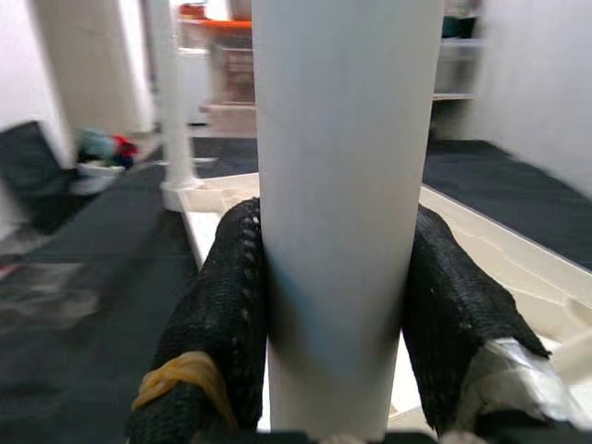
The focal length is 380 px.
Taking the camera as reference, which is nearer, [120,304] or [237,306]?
[237,306]

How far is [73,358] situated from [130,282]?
9.6 centimetres

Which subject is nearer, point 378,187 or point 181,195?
point 378,187

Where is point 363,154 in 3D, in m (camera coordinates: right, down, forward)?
(0.011, -0.010, 0.061)

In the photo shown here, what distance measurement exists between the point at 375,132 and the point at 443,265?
27 mm

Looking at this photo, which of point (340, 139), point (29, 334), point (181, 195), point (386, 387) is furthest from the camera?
point (181, 195)

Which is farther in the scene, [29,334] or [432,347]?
[29,334]

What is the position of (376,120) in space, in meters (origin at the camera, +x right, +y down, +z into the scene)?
(0.013, -0.015, 0.060)

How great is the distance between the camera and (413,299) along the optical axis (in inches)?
2.92

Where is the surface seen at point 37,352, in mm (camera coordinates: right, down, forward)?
(-205, 108, 295)

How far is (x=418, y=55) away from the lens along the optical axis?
60mm

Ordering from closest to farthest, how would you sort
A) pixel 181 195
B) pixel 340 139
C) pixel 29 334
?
pixel 340 139 < pixel 29 334 < pixel 181 195

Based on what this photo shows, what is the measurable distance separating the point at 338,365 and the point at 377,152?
0.04 metres

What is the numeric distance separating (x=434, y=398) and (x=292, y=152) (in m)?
0.05

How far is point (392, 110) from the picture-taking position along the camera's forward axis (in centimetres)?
6.1

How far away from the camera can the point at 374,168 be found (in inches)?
2.45

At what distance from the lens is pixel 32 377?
27.4 centimetres

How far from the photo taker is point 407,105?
0.06 meters

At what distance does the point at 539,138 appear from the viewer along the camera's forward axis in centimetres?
80.8

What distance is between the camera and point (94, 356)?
11.49 inches

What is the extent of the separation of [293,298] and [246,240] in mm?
15

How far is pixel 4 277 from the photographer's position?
0.38 meters
